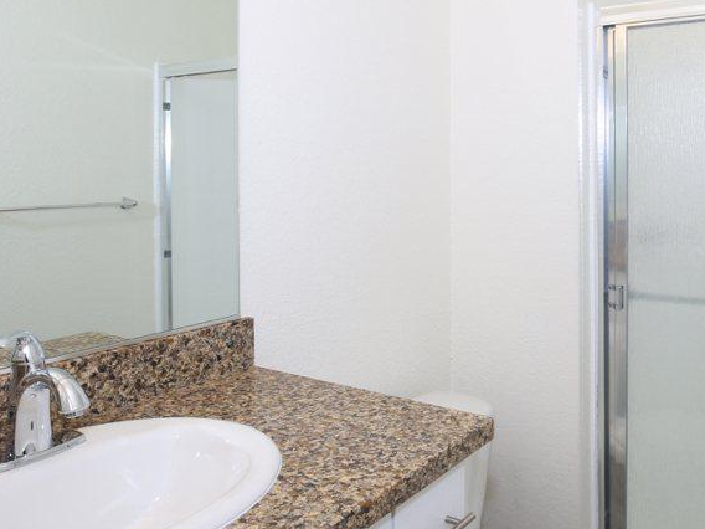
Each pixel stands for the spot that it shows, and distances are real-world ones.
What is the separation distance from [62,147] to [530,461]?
1.54 metres

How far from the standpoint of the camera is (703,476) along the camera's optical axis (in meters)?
1.90

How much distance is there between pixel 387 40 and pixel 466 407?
1039 mm

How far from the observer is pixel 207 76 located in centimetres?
145

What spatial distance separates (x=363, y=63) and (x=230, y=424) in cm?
103

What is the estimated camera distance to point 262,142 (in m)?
1.58

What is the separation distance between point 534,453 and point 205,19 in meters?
1.50

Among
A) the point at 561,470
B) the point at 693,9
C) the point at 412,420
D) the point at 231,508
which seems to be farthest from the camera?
the point at 561,470

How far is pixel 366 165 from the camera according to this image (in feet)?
6.08

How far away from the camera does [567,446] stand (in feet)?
6.61

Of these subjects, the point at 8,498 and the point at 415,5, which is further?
the point at 415,5

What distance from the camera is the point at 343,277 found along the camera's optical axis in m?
1.81

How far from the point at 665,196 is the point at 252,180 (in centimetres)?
114

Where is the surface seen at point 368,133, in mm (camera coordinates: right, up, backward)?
(48, 353, -1844)

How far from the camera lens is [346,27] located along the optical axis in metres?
1.75

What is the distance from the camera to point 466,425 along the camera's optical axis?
44.6 inches

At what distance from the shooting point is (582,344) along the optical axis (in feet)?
6.49

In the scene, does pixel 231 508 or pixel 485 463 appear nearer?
pixel 231 508

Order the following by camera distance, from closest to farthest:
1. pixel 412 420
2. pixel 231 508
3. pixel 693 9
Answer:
pixel 231 508, pixel 412 420, pixel 693 9

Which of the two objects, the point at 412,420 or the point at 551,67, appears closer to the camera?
the point at 412,420

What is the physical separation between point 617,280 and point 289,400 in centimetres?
113

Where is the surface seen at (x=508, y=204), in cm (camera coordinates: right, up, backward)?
(48, 18, -205)

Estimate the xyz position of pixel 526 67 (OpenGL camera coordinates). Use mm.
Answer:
(519, 583, -1958)
